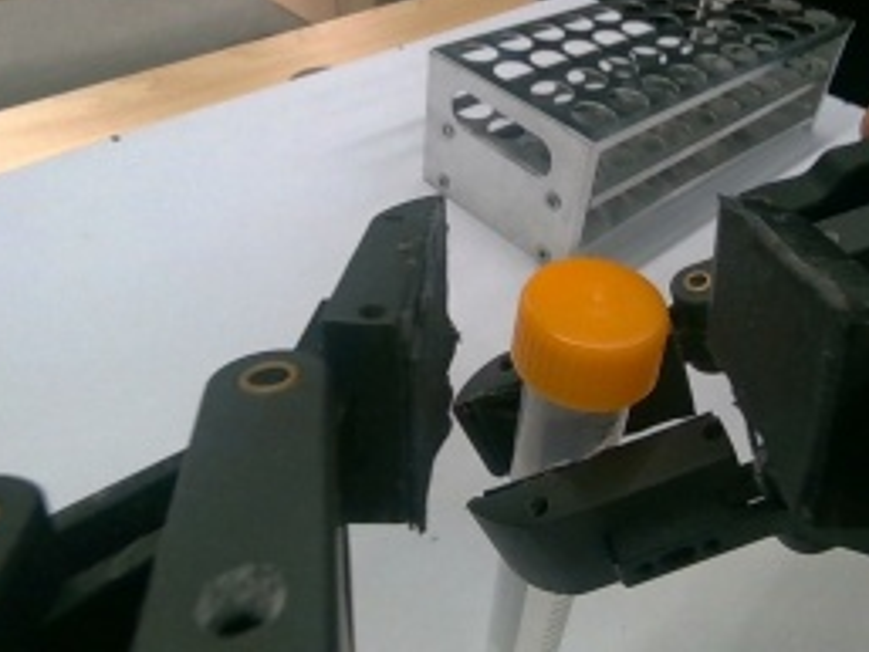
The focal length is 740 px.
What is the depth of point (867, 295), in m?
0.074
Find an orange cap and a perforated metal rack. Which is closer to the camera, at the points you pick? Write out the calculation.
Orange cap: pixel (590, 339), depth ≈ 9.6 cm
Perforated metal rack: pixel (603, 103), depth ≈ 31.7 cm
Compare the depths: 9.6 < 31.7
Closer: orange cap
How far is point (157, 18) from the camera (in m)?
2.092
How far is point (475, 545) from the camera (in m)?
0.233
